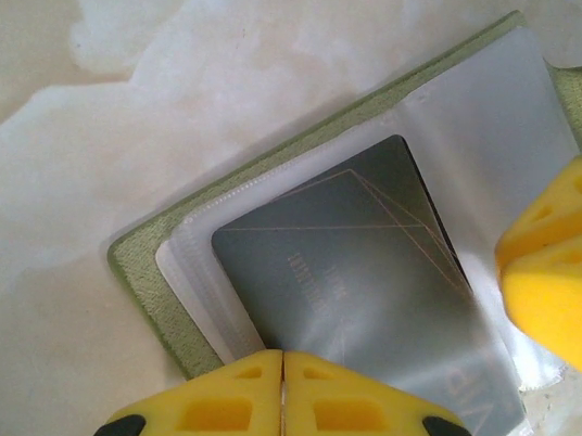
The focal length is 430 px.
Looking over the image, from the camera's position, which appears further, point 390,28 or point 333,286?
point 390,28

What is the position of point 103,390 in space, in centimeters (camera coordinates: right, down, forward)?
(-3.8, 3.5, 8.4)

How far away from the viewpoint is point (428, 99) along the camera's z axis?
5.11 inches

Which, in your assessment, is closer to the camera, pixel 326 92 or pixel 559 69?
pixel 326 92

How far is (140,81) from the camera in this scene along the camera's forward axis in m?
0.092

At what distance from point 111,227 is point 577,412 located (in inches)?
6.59

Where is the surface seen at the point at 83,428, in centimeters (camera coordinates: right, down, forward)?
(-4.1, 4.2, 8.2)

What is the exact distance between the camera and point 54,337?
0.266 feet

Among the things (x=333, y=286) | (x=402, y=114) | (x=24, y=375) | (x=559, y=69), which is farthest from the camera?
(x=559, y=69)

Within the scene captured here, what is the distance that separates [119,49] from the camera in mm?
91

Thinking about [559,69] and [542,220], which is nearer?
[542,220]

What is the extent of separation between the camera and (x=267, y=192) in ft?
0.334

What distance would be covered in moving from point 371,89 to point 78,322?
0.095m

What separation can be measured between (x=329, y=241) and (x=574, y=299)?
51 mm

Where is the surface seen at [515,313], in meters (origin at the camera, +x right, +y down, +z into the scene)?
(0.049, 0.021, 0.094)

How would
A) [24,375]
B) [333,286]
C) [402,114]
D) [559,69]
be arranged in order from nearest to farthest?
[24,375] → [333,286] → [402,114] → [559,69]

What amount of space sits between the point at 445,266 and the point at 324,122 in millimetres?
52

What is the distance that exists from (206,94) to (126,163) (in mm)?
25

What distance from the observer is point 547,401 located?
146mm

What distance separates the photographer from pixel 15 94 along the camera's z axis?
0.081 metres

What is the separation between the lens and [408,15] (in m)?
0.130

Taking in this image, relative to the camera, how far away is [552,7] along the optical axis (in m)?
0.165

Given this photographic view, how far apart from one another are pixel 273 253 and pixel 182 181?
0.026 meters
